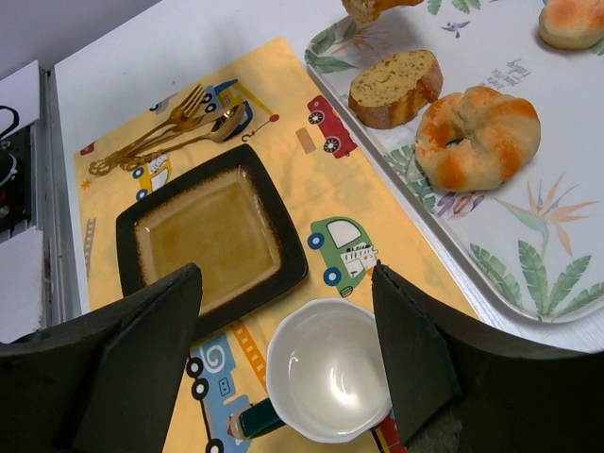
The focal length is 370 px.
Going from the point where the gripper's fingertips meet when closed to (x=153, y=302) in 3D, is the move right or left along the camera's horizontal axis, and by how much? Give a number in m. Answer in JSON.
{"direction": "left", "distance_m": 0.034}

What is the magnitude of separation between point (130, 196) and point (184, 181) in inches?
4.00

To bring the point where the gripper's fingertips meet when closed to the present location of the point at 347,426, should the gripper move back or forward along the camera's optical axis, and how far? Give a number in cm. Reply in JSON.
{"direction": "forward", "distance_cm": 6.4}

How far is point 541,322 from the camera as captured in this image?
0.295 metres

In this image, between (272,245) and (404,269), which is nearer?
(404,269)

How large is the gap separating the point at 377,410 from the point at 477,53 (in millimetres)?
411

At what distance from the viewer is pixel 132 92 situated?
59.8 cm

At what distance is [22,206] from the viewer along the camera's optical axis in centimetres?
54.9

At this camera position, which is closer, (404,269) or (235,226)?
(404,269)

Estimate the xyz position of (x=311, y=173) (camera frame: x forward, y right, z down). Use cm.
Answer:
(42.5, 1.1, -6.8)

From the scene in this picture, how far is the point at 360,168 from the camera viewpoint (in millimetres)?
409

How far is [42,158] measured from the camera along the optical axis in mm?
593

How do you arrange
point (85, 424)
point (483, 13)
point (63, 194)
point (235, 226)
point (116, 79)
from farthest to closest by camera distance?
point (116, 79), point (63, 194), point (483, 13), point (235, 226), point (85, 424)

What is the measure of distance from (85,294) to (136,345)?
0.425 metres

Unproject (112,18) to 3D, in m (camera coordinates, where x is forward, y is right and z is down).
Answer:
(0.718, -0.372, -0.420)

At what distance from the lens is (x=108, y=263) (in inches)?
17.88

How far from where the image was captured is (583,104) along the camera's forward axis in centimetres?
36.1

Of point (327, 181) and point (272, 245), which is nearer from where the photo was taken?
point (272, 245)

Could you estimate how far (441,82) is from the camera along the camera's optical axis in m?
0.416

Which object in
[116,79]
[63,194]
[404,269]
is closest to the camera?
[404,269]

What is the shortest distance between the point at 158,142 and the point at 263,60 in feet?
0.633

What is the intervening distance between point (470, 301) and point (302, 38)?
42.7cm

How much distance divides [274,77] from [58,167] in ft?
1.194

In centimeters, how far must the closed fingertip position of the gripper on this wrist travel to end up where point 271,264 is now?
23.2

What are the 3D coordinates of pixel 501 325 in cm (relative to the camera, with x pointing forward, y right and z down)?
(30.5, 16.6, 7.7)

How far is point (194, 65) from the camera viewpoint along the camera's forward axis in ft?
1.904

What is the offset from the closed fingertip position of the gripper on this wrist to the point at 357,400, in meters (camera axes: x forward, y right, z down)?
(0.078, 0.040, 0.088)
